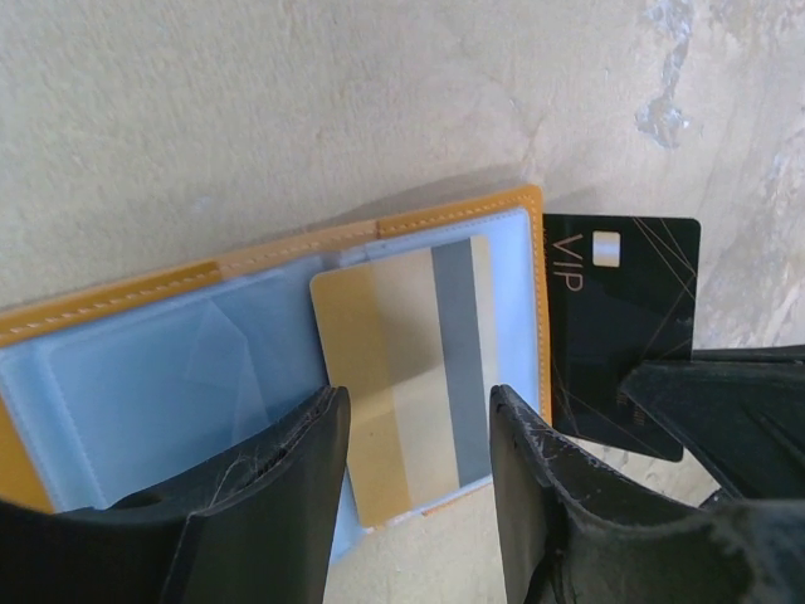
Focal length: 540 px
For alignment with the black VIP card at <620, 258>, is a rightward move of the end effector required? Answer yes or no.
Yes.

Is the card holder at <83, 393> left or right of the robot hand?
Left.

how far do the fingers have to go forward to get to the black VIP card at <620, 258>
1.7 inches.

